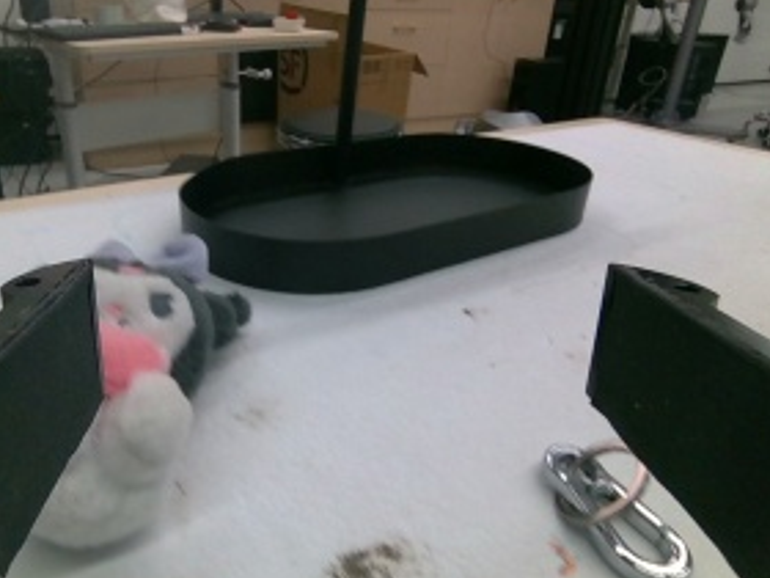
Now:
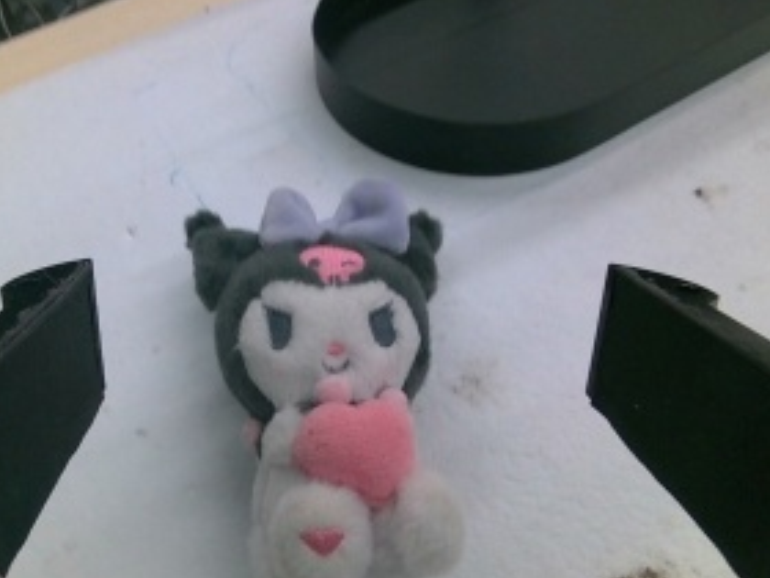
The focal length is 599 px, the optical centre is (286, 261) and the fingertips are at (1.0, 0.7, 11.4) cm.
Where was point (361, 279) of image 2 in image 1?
[152, 274]
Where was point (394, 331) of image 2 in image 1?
[170, 309]
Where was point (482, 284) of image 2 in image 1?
[281, 356]
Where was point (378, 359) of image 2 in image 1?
[149, 322]
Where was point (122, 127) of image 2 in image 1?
[8, 250]
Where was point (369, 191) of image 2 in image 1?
[181, 242]
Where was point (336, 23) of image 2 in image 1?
[210, 202]
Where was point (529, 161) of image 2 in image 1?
[338, 282]
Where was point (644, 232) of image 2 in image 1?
[421, 330]
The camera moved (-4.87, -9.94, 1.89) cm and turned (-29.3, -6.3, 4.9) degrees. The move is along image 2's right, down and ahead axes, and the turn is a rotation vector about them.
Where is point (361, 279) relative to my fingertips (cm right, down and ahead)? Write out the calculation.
Same point in image 1: (152, 274)
Lens distortion: small
Without the rotation = (152, 274) rotated by (29.3, 6.3, -4.9) degrees = (196, -44)
Shift in y = -44 − 279 = -323 px
Pixels from centre = -44 − 261 = -305 px
Depth = (focal length × move down − pixels from centre × move ahead) ÷ shift = (599 × (-9.94) − (-305) × 1.89) ÷ (-323) = (-5954.06 − (-576.45)) ÷ (-323) = -5377.61 ÷ (-323) = 16.6 cm
Right of the camera = (x − centre x) × depth ÷ focal length = (361 − 286) × 16.6 ÷ 599 = 2.1 cm
Down from the camera = (y − centre y) × depth ÷ focal length = (279 − 261) × 16.6 ÷ 599 = 0.5 cm
From the fingertips = (right, down, depth) − fingertips = (2.1, 0.5, 16.6) − (1.0, 0.7, 11.4) = (1.1, -0.2, 5.2) cm
Would closing now pinch that exact spot? no
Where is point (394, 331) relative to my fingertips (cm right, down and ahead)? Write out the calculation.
Same point in image 1: (170, 309)
Lens distortion: small
Without the rotation = (170, 309) rotated by (29.3, 6.3, -4.9) degrees = (222, -5)
Shift in y = -5 − 331 = -336 px
Pixels from centre = -5 − 261 = -266 px
Depth = (focal length × move down − pixels from centre × move ahead) ÷ shift = (599 × (-9.94) − (-266) × 1.89) ÷ (-336) = (-5954.06 − (-502.74)) ÷ (-336) = -5451.32 ÷ (-336) = 16.2 cm
Right of the camera = (x − centre x) × depth ÷ focal length = (394 − 286) × 16.2 ÷ 599 = 2.9 cm
Down from the camera = (y − centre y) × depth ÷ focal length = (331 − 261) × 16.2 ÷ 599 = 1.9 cm
From the fingertips = (right, down, depth) − fingertips = (2.9, 1.9, 16.2) − (1.0, 0.7, 11.4) = (1.9, 1.2, 4.8) cm
Would closing now pinch that exact spot? no
